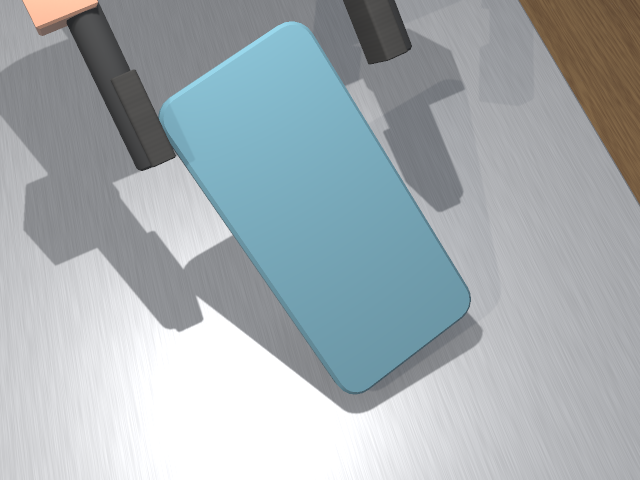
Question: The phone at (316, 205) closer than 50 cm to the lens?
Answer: yes

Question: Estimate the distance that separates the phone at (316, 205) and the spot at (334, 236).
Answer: 1.5 cm

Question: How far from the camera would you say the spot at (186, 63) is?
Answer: 47.7 cm

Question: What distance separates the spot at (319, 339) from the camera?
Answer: 35.1 cm

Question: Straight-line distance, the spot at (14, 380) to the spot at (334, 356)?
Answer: 14.7 cm

